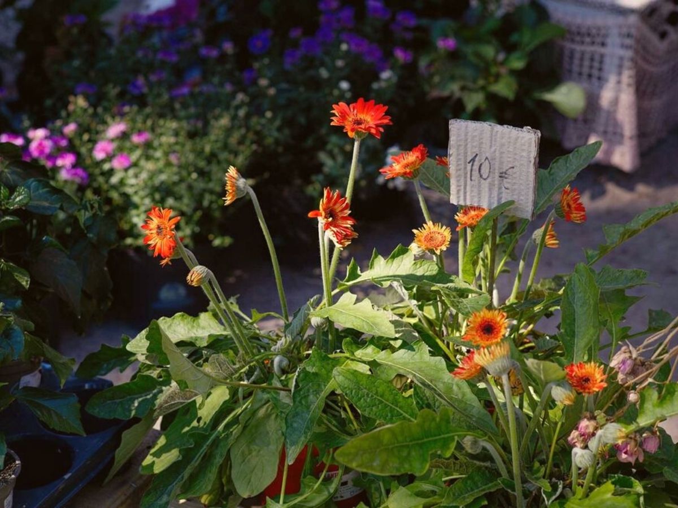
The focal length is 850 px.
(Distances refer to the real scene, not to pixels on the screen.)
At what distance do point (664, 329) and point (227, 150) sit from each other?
83.5 inches

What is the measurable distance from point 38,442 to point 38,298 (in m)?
0.30

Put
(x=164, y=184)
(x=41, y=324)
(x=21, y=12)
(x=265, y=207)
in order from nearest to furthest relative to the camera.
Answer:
(x=41, y=324)
(x=164, y=184)
(x=265, y=207)
(x=21, y=12)

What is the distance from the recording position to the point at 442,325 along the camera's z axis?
1395mm

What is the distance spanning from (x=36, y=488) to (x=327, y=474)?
0.46 m

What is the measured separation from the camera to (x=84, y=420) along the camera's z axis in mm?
1543

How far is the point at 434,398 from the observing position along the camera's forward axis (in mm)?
1187

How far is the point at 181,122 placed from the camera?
124 inches

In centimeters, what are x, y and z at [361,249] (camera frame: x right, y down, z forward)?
(9, -2, 347)

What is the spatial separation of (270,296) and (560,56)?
1.81 m

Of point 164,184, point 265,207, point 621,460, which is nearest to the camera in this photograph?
point 621,460

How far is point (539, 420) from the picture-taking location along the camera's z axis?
3.91 ft

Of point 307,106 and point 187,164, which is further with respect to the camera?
point 307,106

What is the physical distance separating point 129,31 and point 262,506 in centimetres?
314

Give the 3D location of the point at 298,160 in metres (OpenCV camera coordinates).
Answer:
(-0.17, -0.38, 3.46)

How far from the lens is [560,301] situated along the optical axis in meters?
1.41

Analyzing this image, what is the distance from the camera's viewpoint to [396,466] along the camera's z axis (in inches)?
40.5

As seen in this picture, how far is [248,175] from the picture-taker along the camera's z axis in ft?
10.7

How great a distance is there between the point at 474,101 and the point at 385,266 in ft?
8.21

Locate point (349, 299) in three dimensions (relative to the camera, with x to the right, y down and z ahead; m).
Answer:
(0.02, 0.07, 1.30)

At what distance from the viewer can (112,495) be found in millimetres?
1394

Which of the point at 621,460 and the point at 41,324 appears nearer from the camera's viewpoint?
the point at 621,460

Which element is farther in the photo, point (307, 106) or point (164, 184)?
point (307, 106)
